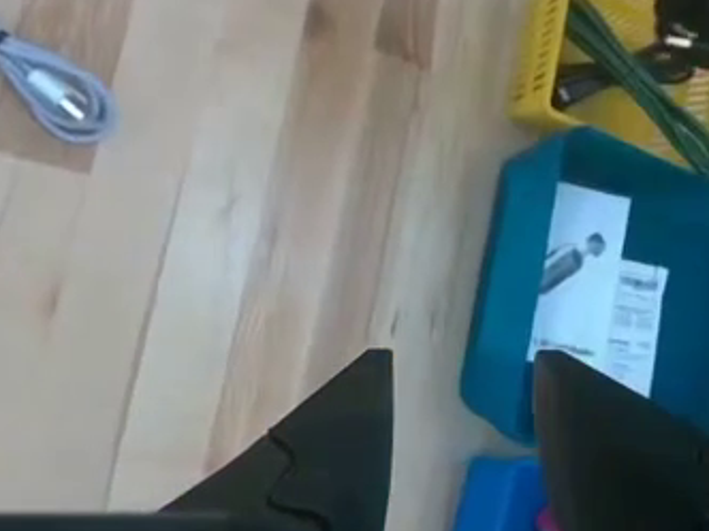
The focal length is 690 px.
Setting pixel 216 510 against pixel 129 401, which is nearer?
pixel 216 510

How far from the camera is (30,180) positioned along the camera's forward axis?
1.096 ft

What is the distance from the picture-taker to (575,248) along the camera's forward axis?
0.433 m

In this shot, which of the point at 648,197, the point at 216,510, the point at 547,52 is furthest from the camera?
the point at 648,197

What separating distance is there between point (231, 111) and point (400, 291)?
141 millimetres

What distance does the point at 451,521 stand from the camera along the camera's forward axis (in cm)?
43.4

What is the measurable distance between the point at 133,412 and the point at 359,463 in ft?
1.006

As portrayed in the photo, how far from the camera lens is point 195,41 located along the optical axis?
1.201 ft

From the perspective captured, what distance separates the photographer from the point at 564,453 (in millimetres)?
90

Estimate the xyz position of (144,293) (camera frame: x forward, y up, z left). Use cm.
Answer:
(35.5, -1.4, 10.4)

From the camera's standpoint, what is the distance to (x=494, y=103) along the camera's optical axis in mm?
447

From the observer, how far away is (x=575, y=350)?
432 mm

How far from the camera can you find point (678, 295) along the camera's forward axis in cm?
51.7

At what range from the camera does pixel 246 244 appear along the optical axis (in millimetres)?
378

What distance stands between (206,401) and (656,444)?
32.1 centimetres

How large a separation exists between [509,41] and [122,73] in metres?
0.245

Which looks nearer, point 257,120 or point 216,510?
point 216,510

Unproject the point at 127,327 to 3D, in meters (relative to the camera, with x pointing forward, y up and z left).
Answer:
(0.352, -0.031, 0.112)

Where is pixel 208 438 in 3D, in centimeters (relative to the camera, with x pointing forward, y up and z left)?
(36.9, -9.0, 7.6)

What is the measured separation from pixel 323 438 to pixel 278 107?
0.330 metres

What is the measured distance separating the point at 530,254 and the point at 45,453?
26.7 cm

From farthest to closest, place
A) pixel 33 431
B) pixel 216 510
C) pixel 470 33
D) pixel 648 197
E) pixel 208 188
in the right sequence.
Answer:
pixel 648 197, pixel 470 33, pixel 208 188, pixel 33 431, pixel 216 510

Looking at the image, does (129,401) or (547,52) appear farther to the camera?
(547,52)
